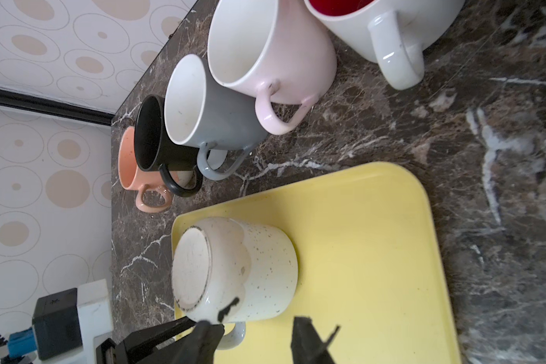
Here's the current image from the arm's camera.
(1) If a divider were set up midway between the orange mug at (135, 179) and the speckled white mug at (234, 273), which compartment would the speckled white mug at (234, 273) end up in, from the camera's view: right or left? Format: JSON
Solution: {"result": "right"}
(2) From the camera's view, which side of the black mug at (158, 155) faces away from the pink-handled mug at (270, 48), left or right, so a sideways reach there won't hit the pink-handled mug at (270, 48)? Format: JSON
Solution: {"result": "left"}
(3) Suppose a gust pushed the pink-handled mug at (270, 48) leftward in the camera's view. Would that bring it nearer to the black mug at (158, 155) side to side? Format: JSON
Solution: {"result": "yes"}
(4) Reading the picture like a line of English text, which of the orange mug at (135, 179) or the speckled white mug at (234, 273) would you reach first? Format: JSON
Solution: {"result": "the orange mug"}
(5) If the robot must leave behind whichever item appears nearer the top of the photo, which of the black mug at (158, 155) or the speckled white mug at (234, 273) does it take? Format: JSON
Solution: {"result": "the speckled white mug"}
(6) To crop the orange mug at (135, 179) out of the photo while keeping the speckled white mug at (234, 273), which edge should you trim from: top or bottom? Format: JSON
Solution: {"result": "top"}
